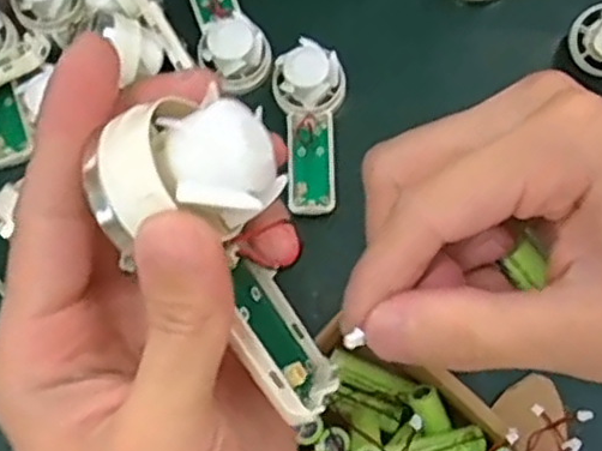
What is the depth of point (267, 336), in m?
0.189
